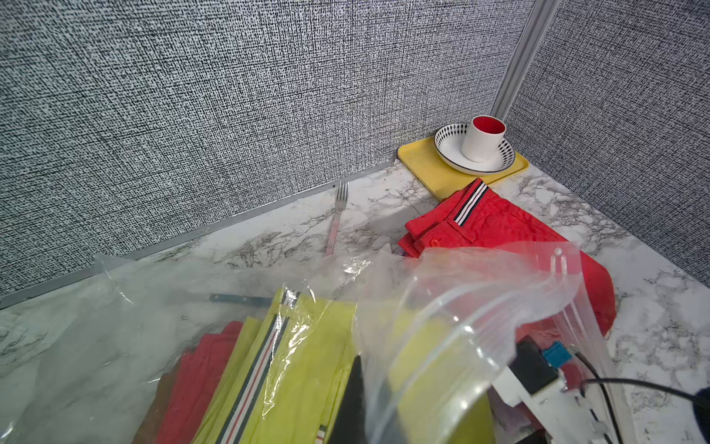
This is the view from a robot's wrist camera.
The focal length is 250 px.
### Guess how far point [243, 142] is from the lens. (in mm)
~461 millimeters

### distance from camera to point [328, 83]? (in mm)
~475 millimeters

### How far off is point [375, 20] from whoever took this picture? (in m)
~0.448 meters

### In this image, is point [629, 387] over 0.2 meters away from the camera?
Yep

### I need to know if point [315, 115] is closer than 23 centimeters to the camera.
Nope

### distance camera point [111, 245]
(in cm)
~44.2 centimeters

